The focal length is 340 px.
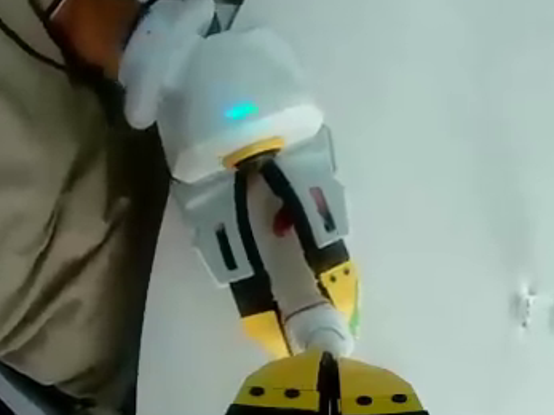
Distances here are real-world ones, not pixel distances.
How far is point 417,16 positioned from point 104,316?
15.80 inches

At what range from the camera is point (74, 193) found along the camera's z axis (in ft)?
0.802

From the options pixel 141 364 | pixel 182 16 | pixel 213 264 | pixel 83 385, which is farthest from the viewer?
pixel 83 385

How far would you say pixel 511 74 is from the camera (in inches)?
10.85

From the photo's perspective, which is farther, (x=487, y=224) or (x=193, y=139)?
(x=487, y=224)

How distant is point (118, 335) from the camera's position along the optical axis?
0.263m

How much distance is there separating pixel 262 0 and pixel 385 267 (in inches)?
10.12

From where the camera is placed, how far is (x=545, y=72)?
0.921ft

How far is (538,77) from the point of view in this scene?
0.278m

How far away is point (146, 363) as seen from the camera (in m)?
0.223

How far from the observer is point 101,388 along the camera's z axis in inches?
11.00

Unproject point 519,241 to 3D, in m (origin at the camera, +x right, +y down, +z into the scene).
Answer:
(0.216, 0.034, 0.248)

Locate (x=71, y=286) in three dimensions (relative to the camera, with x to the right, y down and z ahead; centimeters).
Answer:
(-17.1, 6.4, 23.6)

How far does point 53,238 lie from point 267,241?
0.577 feet

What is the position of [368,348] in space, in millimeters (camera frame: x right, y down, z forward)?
(64, 106, 232)

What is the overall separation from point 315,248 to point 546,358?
0.897ft

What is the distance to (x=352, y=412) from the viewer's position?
71mm

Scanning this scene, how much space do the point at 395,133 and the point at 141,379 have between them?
0.279m

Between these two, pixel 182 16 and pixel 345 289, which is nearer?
pixel 182 16

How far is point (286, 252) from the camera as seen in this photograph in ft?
0.768

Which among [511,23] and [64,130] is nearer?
[64,130]

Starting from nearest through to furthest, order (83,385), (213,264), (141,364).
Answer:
(213,264), (141,364), (83,385)

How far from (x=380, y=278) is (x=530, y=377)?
0.197m
